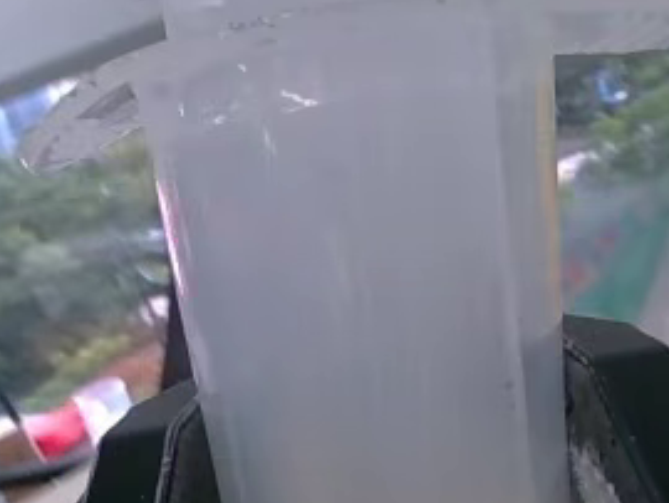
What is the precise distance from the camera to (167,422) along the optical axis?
0.275 feet

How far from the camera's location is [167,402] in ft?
0.291

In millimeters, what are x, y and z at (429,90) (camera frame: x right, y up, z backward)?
(7, 12, -75)

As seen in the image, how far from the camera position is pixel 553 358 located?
3.29 inches

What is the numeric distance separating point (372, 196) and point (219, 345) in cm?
1.8

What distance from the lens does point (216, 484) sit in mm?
85

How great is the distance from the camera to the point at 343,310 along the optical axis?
76 millimetres

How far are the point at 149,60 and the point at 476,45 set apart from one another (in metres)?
0.025

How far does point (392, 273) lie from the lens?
7.5 centimetres

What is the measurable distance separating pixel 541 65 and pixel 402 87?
13mm

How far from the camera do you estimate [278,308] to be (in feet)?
0.254

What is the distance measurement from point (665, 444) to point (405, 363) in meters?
0.020

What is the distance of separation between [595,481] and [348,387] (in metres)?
0.022

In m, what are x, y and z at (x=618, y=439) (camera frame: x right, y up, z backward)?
(0.021, -0.014, -0.073)

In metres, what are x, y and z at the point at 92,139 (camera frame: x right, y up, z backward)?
(-0.022, 0.010, -0.089)

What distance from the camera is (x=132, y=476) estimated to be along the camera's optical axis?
0.076 meters

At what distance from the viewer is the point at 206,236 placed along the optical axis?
3.12 inches
